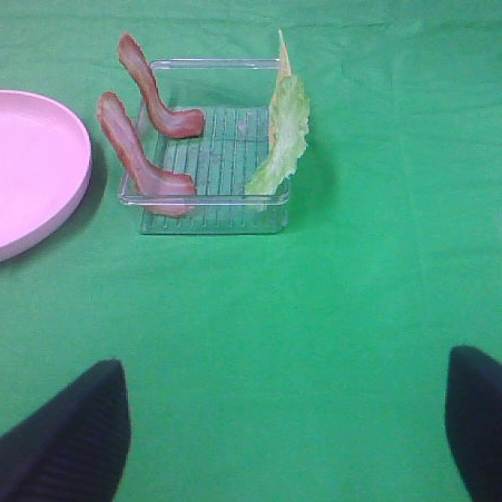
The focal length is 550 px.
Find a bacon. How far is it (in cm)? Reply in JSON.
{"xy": [186, 122], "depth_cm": 53.1}
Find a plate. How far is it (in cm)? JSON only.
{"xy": [6, 153], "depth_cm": 51.0}
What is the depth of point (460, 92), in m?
0.58
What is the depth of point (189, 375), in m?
0.38
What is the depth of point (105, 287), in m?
0.42
